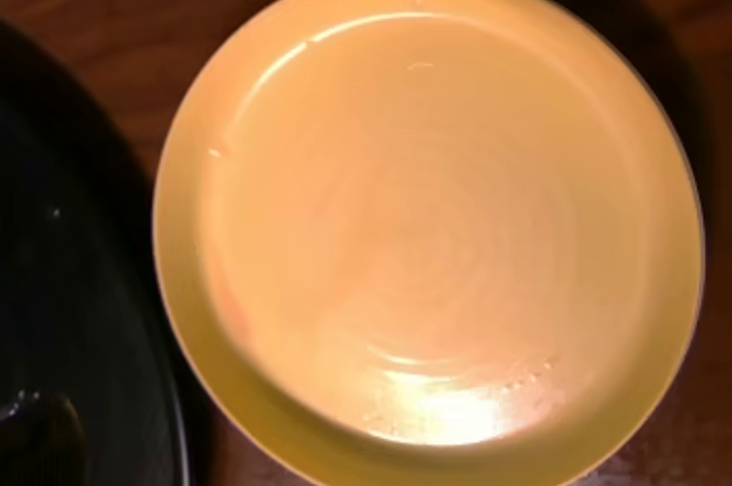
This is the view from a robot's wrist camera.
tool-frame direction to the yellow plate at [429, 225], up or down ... down
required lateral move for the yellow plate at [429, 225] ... right
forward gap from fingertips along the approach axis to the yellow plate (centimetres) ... 14
